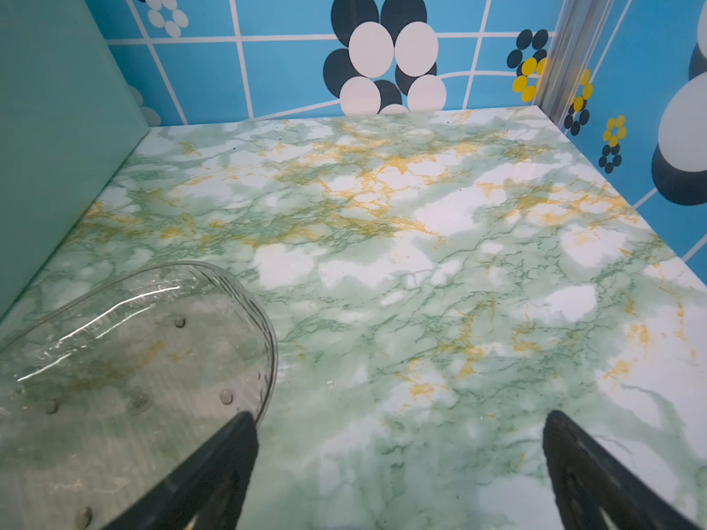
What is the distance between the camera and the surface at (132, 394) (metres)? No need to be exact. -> 0.19
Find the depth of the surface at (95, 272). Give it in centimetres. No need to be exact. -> 25
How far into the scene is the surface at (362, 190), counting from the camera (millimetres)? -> 280
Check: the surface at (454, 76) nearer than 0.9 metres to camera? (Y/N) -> Y
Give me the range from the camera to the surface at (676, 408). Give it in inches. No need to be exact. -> 6
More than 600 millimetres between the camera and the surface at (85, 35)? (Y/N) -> N
